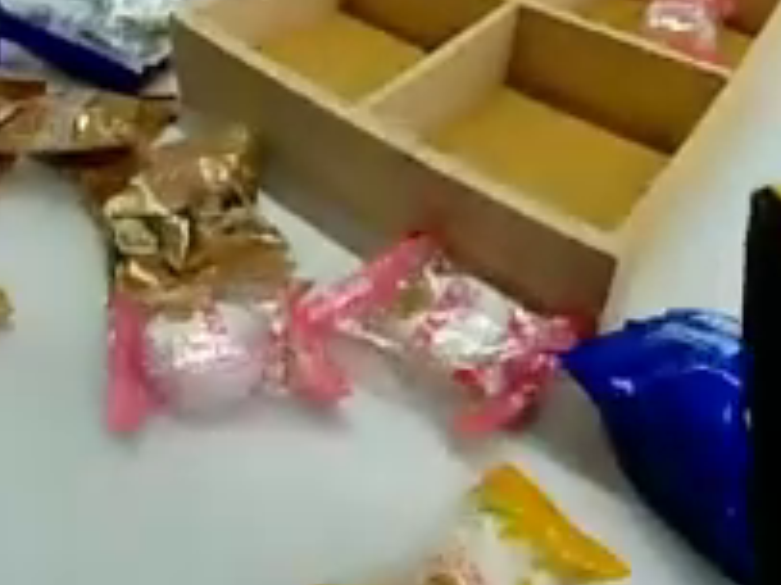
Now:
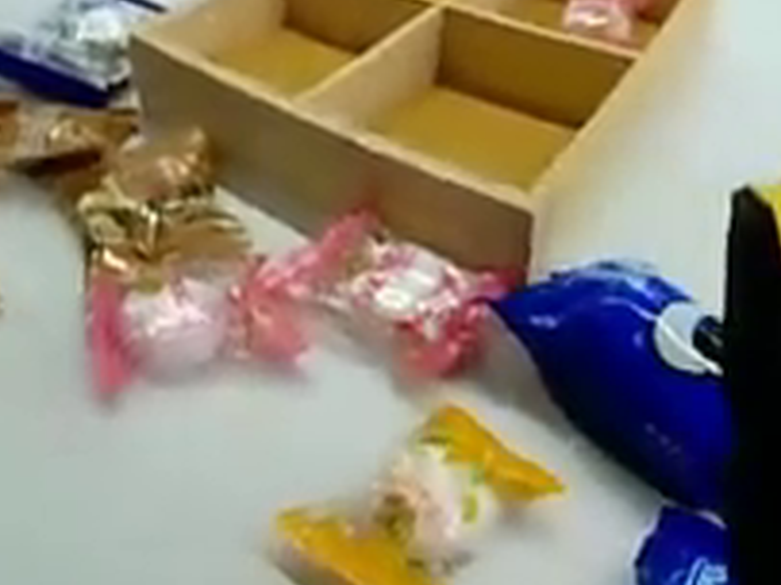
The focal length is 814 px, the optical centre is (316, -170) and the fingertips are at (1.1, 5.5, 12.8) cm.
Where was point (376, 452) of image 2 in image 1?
[424, 517]
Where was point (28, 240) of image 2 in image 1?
[49, 243]
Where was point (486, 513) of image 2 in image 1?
out of view
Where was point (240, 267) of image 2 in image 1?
[281, 292]
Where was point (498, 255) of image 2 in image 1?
[570, 299]
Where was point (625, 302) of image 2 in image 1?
[715, 369]
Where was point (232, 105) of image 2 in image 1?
[281, 104]
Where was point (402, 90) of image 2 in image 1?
[470, 97]
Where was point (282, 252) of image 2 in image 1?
[330, 278]
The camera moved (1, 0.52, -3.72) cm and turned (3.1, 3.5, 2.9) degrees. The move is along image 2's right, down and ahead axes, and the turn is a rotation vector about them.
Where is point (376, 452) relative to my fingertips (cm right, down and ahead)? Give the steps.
Match in image 1: (424, 517)
Lens distortion: too large to triangulate
Estimated depth ≈ 18.3 cm
Right of the camera ≈ 1.7 cm
Down from the camera ≈ 17.9 cm
From the fingertips = (right, down, depth) - fingertips = (1.7, 17.9, 18.3) - (1.1, 5.5, 12.8) = (0.6, 12.4, 5.5) cm
Would closing now pinch that exact spot? no
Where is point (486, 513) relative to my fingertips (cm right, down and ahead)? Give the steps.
Match in image 1: out of view, so can't triangulate
Estimated depth ≈ 14.4 cm
Right of the camera ≈ 4.2 cm
Down from the camera ≈ 16.8 cm
From the fingertips = (right, down, depth) - fingertips = (4.2, 16.8, 14.4) - (1.1, 5.5, 12.8) = (3.1, 11.3, 1.6) cm
Would closing now pinch that exact spot? no
